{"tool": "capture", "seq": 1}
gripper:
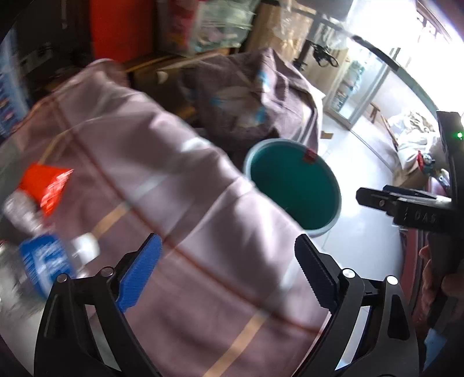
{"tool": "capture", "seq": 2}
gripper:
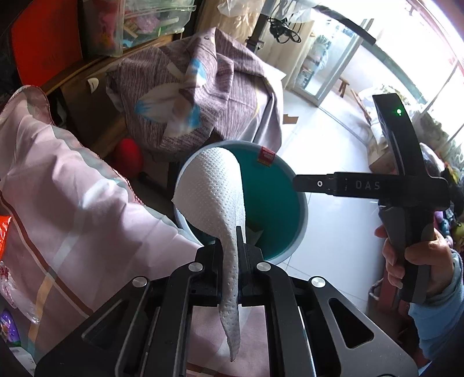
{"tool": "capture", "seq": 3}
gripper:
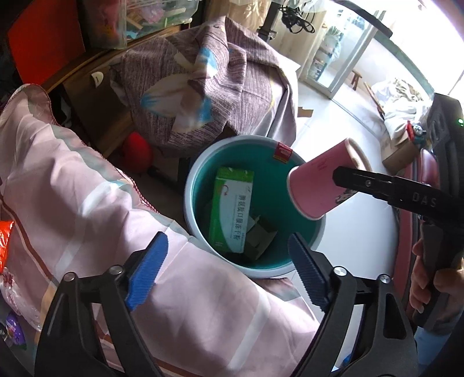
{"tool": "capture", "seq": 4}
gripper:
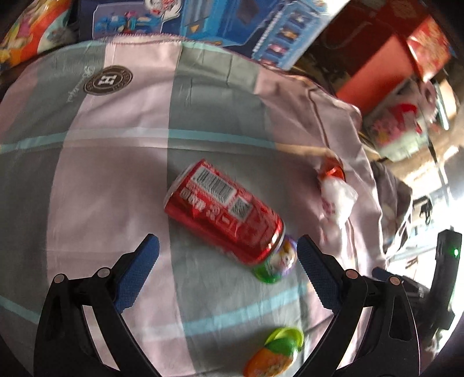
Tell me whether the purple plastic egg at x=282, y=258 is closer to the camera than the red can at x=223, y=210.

No

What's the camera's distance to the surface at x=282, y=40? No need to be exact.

22 cm

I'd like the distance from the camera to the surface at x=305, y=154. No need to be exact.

28 cm

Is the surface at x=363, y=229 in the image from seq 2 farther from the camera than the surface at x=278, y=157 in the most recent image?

Yes

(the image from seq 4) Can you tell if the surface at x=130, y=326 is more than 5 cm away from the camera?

Yes

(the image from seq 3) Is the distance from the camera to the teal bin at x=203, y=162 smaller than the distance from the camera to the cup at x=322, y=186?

No

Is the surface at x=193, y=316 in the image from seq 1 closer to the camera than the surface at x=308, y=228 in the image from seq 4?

Yes

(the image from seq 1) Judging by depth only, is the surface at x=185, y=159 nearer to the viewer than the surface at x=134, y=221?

No

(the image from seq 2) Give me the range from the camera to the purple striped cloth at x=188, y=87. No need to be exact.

26 cm

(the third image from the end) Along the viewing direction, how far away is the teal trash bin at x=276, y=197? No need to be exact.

38 cm

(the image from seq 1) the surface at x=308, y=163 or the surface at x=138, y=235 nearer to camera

The surface at x=138, y=235

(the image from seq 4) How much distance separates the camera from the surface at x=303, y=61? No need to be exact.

50 cm

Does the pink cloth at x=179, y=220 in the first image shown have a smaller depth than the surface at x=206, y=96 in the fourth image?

Yes

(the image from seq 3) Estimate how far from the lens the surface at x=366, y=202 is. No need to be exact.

86 cm

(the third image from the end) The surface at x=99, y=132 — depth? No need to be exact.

47 cm

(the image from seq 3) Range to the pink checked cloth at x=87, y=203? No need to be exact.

13 cm

